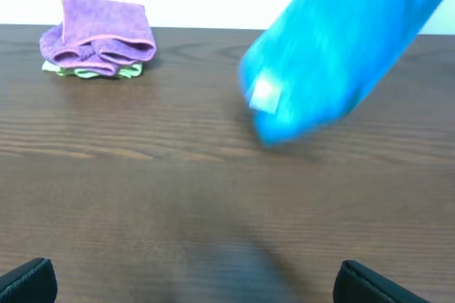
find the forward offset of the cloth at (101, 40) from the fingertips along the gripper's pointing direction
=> approximately 14.0 inches
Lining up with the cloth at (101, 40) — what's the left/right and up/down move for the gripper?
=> 4.7 inches to the left, 1.8 inches up
